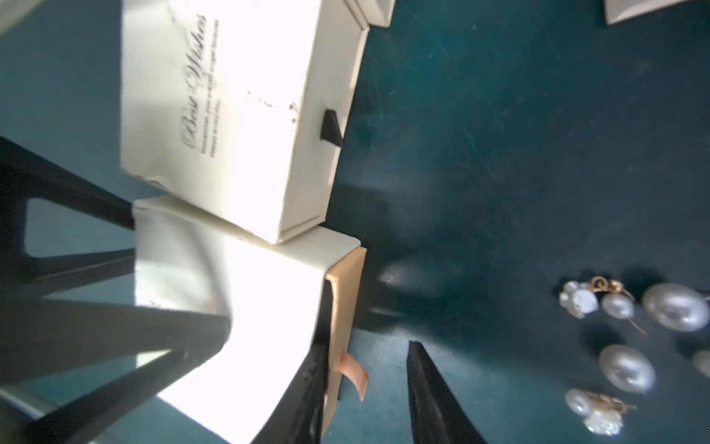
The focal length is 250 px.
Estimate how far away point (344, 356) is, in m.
0.112
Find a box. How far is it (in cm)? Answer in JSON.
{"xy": [237, 71], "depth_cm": 8.0}
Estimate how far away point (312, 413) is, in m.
0.079
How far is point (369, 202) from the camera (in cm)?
11.2
